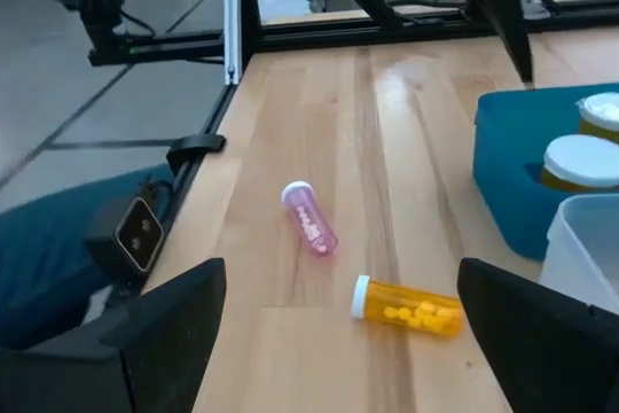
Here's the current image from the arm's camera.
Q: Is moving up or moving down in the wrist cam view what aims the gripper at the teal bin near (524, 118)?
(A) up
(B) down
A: (A)
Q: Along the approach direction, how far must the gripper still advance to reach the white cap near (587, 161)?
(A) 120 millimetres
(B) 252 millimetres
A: (A)
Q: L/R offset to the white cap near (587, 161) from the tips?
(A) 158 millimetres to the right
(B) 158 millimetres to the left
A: (A)
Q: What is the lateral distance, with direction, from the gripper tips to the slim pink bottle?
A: 17 millimetres to the left
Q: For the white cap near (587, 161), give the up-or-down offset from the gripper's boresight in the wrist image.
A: 5 millimetres up
